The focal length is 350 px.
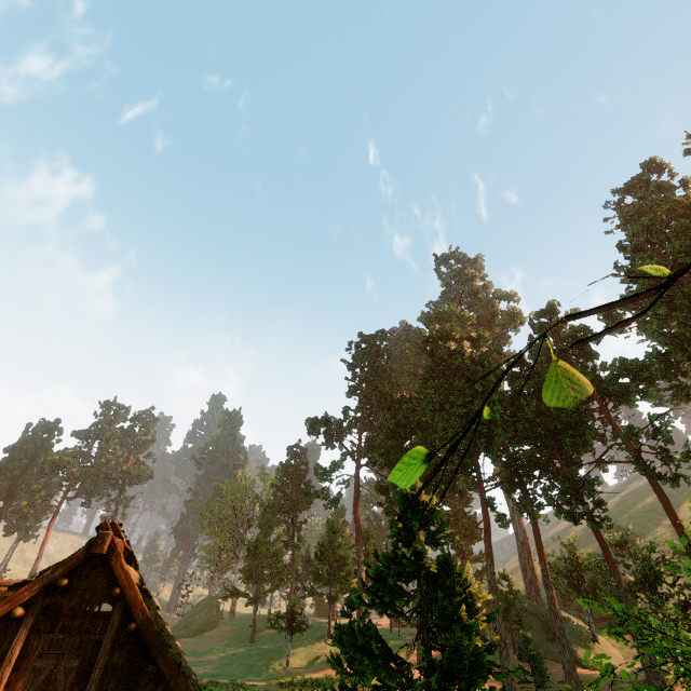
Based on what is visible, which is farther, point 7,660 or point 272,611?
point 272,611

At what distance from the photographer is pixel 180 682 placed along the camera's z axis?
377 inches

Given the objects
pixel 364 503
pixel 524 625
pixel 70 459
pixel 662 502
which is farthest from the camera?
pixel 364 503

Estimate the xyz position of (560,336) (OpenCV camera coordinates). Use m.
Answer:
(21.78, -0.93, 34.94)

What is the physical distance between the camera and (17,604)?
9.07m

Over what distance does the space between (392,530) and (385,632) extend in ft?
128

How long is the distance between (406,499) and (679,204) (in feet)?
136

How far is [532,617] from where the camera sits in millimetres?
34031

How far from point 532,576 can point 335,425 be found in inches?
1046

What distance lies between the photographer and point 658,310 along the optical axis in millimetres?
26156

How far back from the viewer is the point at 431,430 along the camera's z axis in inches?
1411

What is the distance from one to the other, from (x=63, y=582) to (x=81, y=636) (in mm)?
1573

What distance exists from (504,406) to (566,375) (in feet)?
99.9

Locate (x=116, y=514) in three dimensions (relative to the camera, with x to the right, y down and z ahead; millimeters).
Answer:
(-44036, 32431, 66312)

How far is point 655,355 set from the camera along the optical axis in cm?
2566

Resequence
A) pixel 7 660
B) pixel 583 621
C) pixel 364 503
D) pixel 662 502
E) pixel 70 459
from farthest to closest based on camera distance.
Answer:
1. pixel 364 503
2. pixel 70 459
3. pixel 583 621
4. pixel 662 502
5. pixel 7 660

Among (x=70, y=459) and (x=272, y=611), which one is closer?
(x=70, y=459)

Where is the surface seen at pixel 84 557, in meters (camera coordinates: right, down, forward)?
(-7.61, 6.19, 10.09)

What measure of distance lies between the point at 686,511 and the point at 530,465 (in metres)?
40.2

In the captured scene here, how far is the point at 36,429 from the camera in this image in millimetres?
66875

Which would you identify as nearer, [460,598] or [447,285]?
[460,598]

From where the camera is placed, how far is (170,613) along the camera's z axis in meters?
66.8

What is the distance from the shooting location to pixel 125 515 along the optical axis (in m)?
65.9
